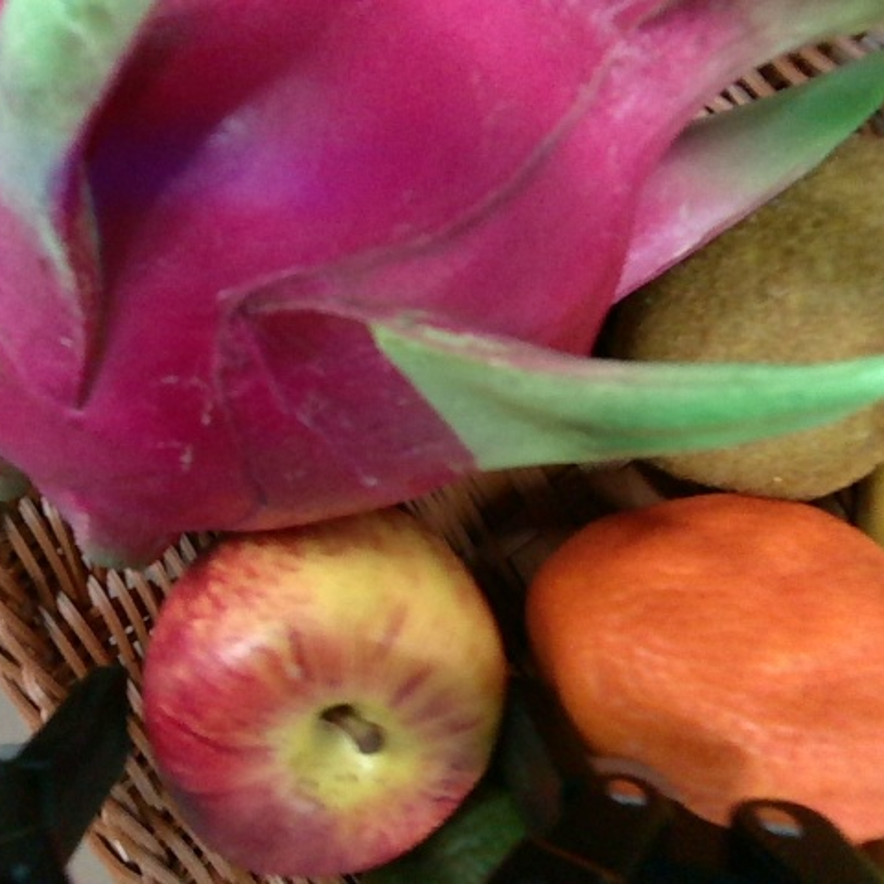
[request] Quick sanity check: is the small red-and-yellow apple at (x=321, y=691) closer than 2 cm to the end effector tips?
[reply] no
